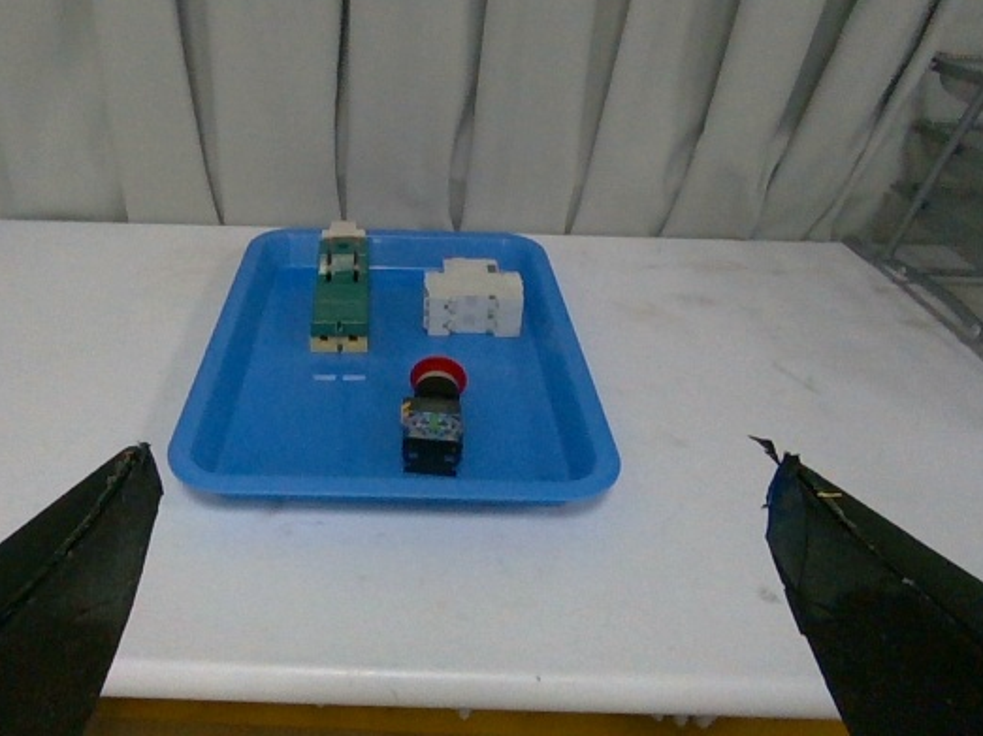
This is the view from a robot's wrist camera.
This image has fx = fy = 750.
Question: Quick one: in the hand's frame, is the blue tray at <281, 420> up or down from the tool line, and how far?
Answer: 25.7 cm down

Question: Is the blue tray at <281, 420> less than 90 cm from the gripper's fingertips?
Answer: yes

